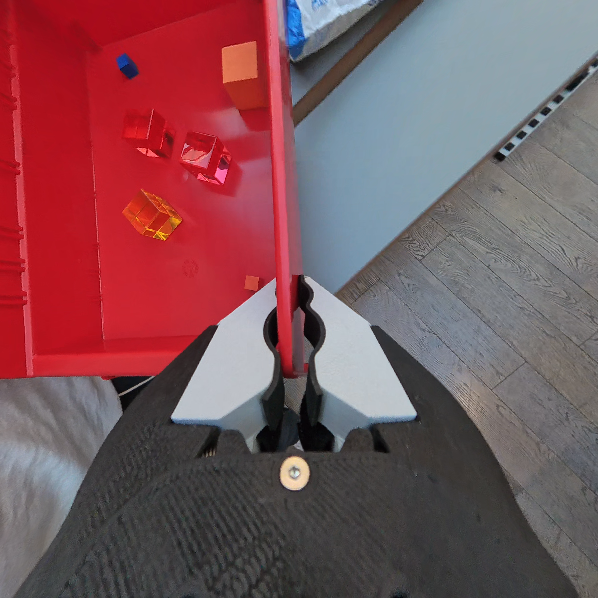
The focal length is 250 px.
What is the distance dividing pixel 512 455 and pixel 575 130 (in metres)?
1.282

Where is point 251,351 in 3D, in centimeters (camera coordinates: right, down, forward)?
(-1.6, 1.8, 8.4)

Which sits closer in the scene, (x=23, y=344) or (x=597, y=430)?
(x=23, y=344)

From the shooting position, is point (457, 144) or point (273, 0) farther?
point (457, 144)

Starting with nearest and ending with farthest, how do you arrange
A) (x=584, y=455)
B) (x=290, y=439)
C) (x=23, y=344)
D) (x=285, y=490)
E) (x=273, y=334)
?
(x=285, y=490), (x=273, y=334), (x=23, y=344), (x=290, y=439), (x=584, y=455)

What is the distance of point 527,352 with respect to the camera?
941 mm

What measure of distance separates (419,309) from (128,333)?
103.7 cm

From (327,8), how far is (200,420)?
30.7 centimetres

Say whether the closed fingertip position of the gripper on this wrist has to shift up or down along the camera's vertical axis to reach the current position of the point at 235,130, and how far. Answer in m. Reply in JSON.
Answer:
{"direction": "up", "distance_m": 0.120}

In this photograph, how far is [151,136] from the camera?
190 millimetres

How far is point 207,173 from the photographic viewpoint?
0.184 metres

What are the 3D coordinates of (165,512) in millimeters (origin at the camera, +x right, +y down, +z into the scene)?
(-24, 38, 45)

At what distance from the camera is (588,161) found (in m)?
0.974

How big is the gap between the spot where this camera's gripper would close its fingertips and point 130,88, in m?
0.228

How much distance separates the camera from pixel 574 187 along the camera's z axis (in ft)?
3.196

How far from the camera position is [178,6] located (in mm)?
197

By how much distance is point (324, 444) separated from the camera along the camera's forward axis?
0.169 metres

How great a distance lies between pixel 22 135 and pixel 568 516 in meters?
1.571

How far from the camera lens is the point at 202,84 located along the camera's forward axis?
202mm

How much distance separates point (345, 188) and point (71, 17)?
257mm

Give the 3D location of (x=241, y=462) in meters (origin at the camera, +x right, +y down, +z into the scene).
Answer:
(-0.012, 0.034, 0.052)

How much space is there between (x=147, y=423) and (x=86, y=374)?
5.74 inches

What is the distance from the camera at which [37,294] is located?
0.593ft

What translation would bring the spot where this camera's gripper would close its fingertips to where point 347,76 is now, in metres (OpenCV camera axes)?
(0.052, -0.216, 0.106)

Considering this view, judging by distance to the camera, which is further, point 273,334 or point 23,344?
point 23,344

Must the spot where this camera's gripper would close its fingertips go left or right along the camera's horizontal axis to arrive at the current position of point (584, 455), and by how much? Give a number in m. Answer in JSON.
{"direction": "right", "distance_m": 0.994}

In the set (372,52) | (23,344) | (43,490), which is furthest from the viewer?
(372,52)
